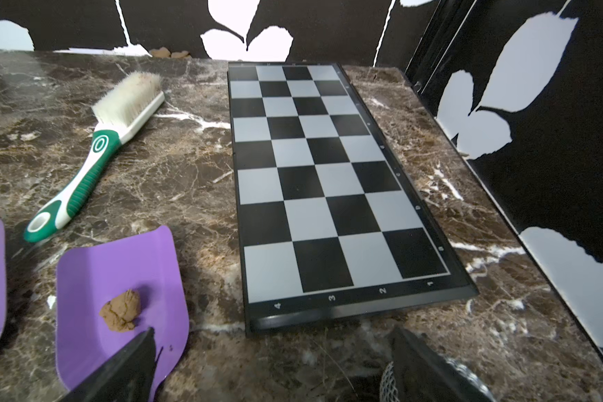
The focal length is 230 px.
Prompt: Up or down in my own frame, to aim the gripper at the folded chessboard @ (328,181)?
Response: up

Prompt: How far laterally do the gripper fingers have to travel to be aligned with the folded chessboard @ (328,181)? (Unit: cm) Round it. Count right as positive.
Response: 5

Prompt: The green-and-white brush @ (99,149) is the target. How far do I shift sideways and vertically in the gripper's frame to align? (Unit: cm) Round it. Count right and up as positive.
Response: [-16, 4]

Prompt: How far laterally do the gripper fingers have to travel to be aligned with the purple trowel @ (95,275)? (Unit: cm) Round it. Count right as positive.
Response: -11

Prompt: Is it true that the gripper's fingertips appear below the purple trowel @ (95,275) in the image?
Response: yes

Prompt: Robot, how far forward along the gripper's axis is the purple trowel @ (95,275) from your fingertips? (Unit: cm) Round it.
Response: 5

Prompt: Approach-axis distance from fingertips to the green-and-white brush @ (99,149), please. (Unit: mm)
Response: 146

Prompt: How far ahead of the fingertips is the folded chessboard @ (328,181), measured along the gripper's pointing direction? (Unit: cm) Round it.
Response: 11

